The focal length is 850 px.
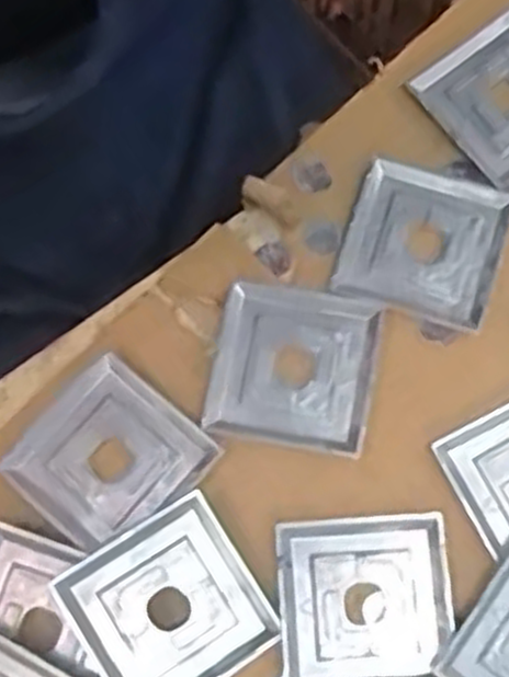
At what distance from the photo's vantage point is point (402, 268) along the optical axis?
1.620ft

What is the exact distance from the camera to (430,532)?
449 millimetres

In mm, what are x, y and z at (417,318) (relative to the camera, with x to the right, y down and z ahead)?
(93, -11, 483)

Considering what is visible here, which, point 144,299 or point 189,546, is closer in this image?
point 189,546

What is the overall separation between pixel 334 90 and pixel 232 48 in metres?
0.069

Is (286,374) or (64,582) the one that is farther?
(286,374)

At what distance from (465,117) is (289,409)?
208 millimetres

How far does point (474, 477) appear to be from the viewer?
45.7cm

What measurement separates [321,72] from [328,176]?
0.244 ft

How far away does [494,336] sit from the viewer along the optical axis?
18.73 inches

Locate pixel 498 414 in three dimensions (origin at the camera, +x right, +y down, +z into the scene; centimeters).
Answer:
(13.6, 4.2, 46.6)

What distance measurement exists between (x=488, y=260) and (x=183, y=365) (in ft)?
0.613

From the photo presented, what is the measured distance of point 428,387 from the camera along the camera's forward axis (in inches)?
18.58

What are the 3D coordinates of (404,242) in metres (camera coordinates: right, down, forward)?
(0.088, -0.056, 0.498)

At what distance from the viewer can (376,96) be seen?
1.729 ft

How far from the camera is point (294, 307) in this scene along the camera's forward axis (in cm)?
48.7

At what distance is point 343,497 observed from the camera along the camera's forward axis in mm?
460

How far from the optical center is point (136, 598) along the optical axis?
434 mm

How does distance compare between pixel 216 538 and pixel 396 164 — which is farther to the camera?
pixel 396 164

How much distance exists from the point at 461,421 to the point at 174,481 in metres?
0.162

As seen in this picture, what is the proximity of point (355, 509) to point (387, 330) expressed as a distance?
10.3 centimetres
